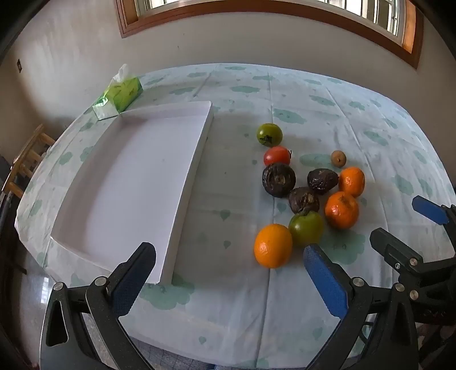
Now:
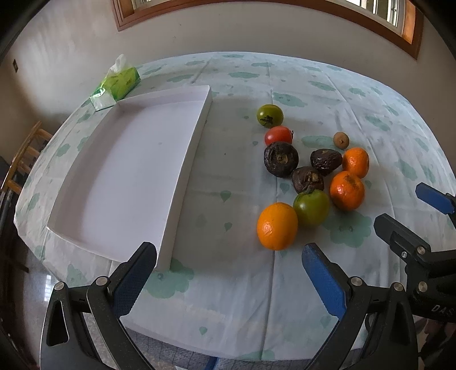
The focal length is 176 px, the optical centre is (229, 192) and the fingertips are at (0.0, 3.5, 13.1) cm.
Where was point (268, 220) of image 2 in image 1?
[264, 241]
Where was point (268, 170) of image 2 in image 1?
[266, 190]
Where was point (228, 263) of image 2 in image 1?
[227, 278]
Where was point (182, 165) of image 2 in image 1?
[184, 183]
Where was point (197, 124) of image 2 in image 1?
[199, 142]
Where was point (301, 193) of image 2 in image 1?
[297, 214]
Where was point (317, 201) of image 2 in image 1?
[312, 222]
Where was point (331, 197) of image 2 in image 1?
[326, 216]
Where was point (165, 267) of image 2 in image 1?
[167, 281]
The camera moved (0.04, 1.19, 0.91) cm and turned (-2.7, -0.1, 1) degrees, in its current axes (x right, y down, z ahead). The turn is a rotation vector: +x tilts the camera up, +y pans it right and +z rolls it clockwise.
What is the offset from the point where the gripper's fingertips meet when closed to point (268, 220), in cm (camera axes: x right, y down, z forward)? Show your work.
Match in image 1: (264, 241)
Lens distortion: small
With the camera's turn undone = (264, 241) rotated by (2.7, 0.1, -1) degrees = (265, 232)
Disparity in y = 232 - 220 = 12 px
Pixels from centre = 232 - 192 = 40 px
Depth = (focal length * move down - pixels from centre * move ahead) / disparity = (176 * 1.19 - 40 * 0.91) / 12 = (209.44 - 36.4) / 12 = 173.04 / 12 = 14.4 cm
Right of the camera = (x - centre x) * depth / focal length = (268 - 229) * 14.4 / 176 = 3.2 cm
Down from the camera = (y - centre y) * depth / focal length = (220 - 192) * 14.4 / 176 = 2.3 cm
Offset = (right, down, depth) - fingertips = (3.2, 2.3, 14.4) - (0.0, 3.5, 13.1) = (3.2, -1.2, 1.3) cm
Between the fingers? no
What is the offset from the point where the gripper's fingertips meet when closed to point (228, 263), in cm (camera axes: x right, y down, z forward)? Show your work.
Match in image 1: (227, 278)
Lens distortion: small
With the camera's turn undone = (227, 278) rotated by (2.7, 0.1, -1) degrees = (229, 268)
Disparity in y = 268 - 263 = 5 px, too small to triangulate
Depth: about 14.9 cm
Right of the camera: about 0.0 cm
Down from the camera: about 6.4 cm
Offset = (right, down, depth) - fingertips = (0.0, 6.4, 14.9) - (0.0, 3.5, 13.1) = (0.0, 2.9, 1.8) cm
Between the fingers? no
